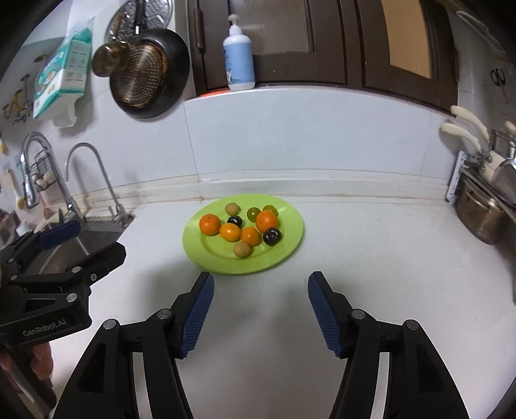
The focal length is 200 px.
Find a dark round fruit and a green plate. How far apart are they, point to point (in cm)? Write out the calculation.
Dark round fruit: pixel (273, 234), depth ≈ 31.5 cm
Green plate: pixel (212, 253), depth ≈ 31.6 cm
Offset across the image ≈ 10.4 cm
Depth offset = 31.6 − 31.5 = 0.1 cm
Distance = √(offset across the image² + depth offset²) = √(10.4² + 0.1²) = 10.4 cm
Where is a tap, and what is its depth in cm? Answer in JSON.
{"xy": [122, 216], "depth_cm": 43.2}
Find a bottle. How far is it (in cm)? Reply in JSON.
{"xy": [239, 63], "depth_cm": 30.2}
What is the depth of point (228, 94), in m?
0.340
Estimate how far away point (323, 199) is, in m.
0.441
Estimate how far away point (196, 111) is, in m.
0.364
